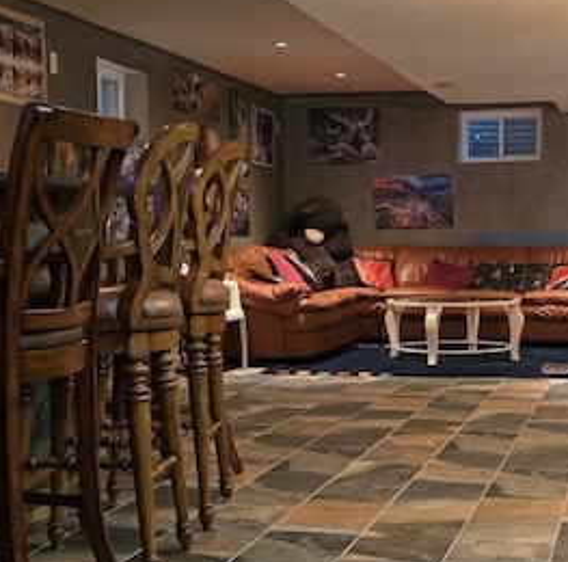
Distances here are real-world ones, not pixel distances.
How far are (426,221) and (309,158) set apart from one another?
4.51 feet

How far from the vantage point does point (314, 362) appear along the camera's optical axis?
817cm

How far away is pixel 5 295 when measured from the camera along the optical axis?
7.26 feet

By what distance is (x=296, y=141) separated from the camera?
1168cm

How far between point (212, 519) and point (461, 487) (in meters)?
0.97

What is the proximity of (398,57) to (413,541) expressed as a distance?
16.0 feet

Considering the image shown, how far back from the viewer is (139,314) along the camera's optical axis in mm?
2868

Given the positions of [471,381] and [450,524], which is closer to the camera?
[450,524]

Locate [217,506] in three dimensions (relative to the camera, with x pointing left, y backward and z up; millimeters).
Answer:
(216, -3646, -739)

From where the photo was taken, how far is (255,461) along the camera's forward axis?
4407mm

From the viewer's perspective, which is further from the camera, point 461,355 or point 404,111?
point 404,111

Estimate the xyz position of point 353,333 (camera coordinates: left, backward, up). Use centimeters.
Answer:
(-60, -953, -46)

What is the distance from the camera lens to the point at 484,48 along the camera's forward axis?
7042 mm

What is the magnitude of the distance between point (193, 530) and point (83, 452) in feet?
2.88

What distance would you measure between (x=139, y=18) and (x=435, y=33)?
2061 millimetres

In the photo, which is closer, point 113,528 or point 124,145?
point 124,145

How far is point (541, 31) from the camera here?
6390mm

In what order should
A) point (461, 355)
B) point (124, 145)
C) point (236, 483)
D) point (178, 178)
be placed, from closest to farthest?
1. point (124, 145)
2. point (178, 178)
3. point (236, 483)
4. point (461, 355)

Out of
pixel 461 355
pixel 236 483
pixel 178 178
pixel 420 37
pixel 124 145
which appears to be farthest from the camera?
pixel 461 355

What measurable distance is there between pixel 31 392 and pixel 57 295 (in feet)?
0.91

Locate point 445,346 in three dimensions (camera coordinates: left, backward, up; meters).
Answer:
(-1.31, -8.92, -0.53)

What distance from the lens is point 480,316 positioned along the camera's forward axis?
944 cm

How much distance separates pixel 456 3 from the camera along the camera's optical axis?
5607 millimetres
